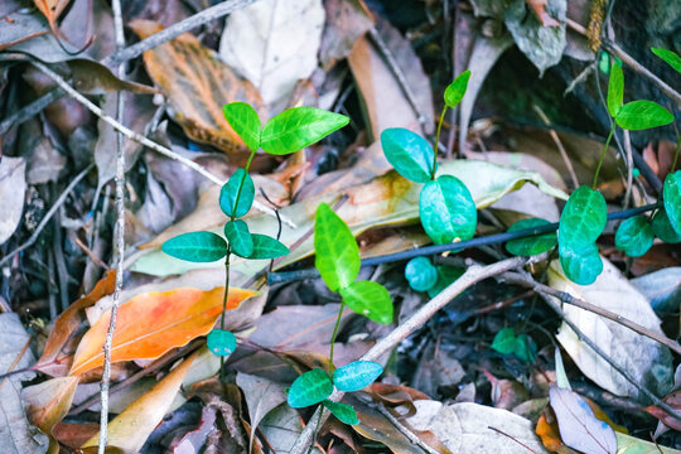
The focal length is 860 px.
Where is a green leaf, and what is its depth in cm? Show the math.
Position in the image: (334, 250)
Endpoints: (323, 203), (343, 286)
Span in the image = √((343 - 323)² + (286 - 203)²) = 85 px
Physical span ≈ 3.3 cm
Depth = focal length · physical span / span in the image = 860 · 3.3 / 85 = 33.4 cm
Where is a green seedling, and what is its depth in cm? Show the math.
Position in the image: (242, 196)
Endpoints: (207, 342), (288, 110)
Span in the image = √((288 - 207)² + (342 - 110)²) = 246 px
Physical span ≈ 10.0 cm
Depth = focal length · physical span / span in the image = 860 · 10.0 / 246 = 35.0 cm
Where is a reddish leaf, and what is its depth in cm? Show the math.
Position in the image: (154, 324)
Endpoints: (73, 358), (251, 290)
Span in the image = √((251 - 73)² + (358 - 290)²) = 191 px
Physical span ≈ 8.6 cm
Depth = focal length · physical span / span in the image = 860 · 8.6 / 191 = 38.7 cm
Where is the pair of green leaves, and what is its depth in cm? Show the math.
Position in the image: (283, 128)
Endpoints: (230, 125), (344, 125)
Span in the image = 344 - 230 = 114 px
Physical span ≈ 4.4 cm
Depth = focal length · physical span / span in the image = 860 · 4.4 / 114 = 33.2 cm
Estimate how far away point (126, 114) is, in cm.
45.5
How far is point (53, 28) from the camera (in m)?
0.43
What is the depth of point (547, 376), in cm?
41.7
